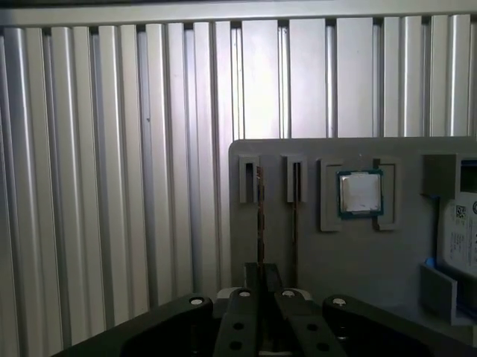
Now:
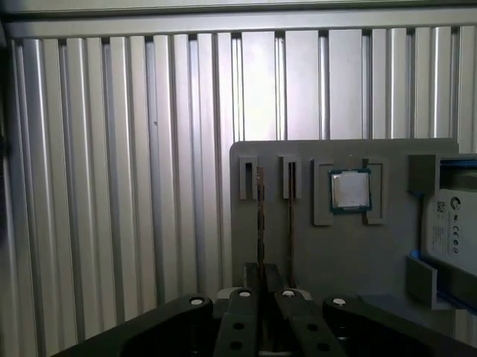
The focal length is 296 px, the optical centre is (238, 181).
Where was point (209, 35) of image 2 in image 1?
[207, 24]
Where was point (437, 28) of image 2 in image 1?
[455, 16]
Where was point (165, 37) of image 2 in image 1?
[159, 26]
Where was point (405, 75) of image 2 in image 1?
[420, 68]
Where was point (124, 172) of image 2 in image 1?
[114, 173]
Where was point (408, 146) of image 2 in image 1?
[423, 144]
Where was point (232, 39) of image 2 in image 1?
[232, 29]
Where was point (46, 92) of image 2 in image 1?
[29, 86]
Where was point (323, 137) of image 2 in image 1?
[329, 135]
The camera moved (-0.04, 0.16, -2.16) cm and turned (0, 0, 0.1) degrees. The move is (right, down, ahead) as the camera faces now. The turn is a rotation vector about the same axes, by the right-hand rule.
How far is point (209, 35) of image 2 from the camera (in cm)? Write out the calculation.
Match in image 1: (207, 24)
Lens distortion: small
Corrected for the turn = (207, 24) rotated by (0, 0, -0.1) degrees = (207, 24)
Shift in y = 24 − 35 = -11 px
Pixels from centre = 24 − 181 = -157 px
Depth = (focal length × move down − pixels from centre × move ahead) ÷ shift = (296 × 0.16 − (-157) × (-2.16)) ÷ (-11) = (47.36 − 339.12) ÷ (-11) = -291.76 ÷ (-11) = 26.5 cm
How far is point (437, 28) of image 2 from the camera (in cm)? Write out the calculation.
Match in image 1: (455, 16)
Lens distortion: small
Corrected for the turn = (455, 16) rotated by (0, 0, -0.1) degrees = (455, 16)
Shift in x = 455 − 437 = 18 px
Pixels from centre = 455 − 238 = 217 px
Depth = (focal length × move right − pixels from centre × move ahead) ÷ shift = (296 × (-0.04) − 217 × (-2.16)) ÷ 18 = (-11.84 − (-468.72)) ÷ 18 = 456.88 ÷ 18 = 25.4 cm
